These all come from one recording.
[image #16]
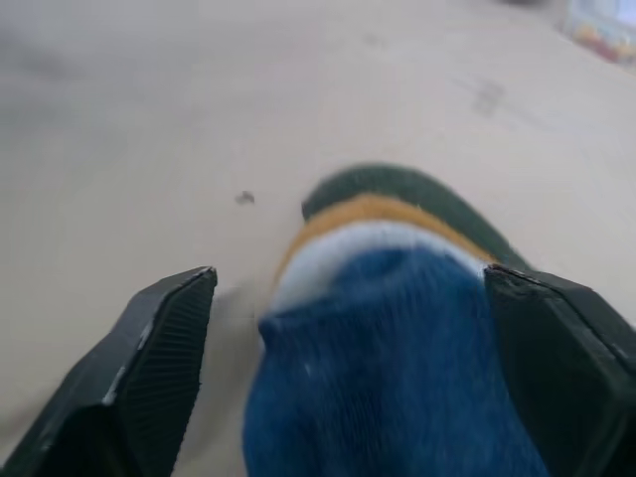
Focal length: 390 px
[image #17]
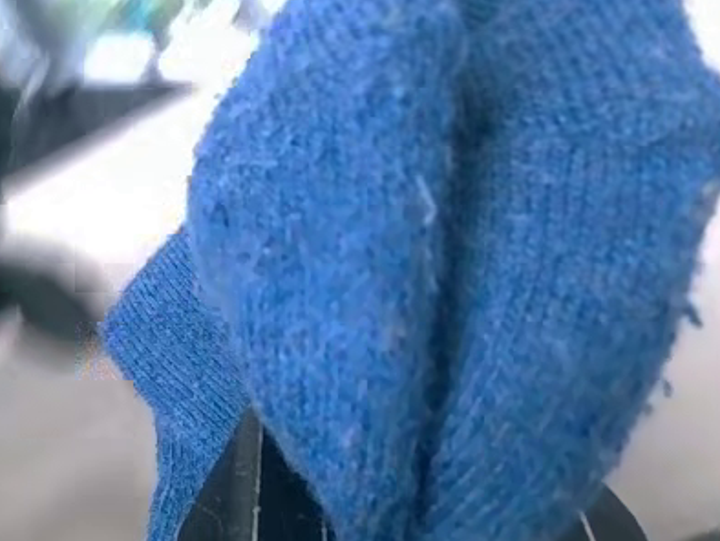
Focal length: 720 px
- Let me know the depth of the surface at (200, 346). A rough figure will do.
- 104 mm
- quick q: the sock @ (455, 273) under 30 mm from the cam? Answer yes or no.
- no
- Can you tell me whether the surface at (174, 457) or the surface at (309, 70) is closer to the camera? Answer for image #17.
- the surface at (309, 70)
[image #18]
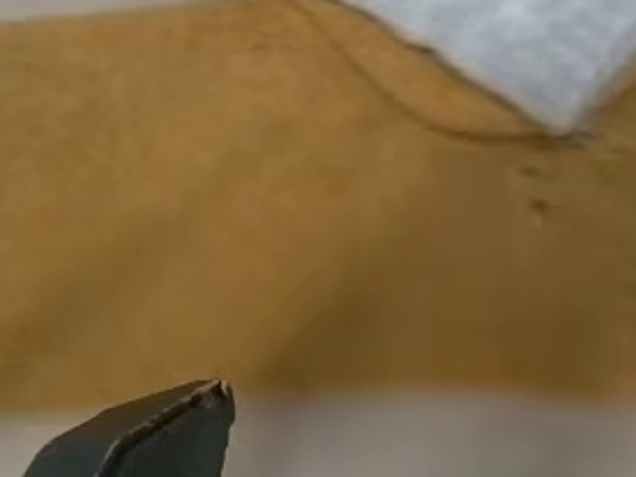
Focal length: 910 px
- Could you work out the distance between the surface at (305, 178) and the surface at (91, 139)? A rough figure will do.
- 34 mm
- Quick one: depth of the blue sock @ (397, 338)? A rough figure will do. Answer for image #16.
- 94 mm
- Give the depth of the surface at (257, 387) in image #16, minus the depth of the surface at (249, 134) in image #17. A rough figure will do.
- 26 mm
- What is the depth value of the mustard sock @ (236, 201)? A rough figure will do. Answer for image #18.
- 144 mm
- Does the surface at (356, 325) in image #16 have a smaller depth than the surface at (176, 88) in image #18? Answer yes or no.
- yes
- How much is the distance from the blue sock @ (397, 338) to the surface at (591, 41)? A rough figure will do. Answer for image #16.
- 426 mm
